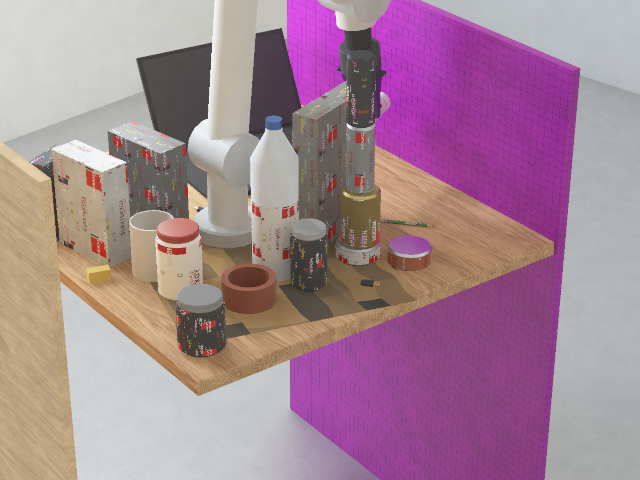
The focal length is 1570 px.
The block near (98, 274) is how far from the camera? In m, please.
2.91 m
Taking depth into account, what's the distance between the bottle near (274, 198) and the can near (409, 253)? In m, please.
0.29 m
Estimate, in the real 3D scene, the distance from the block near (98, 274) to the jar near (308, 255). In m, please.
0.40 m
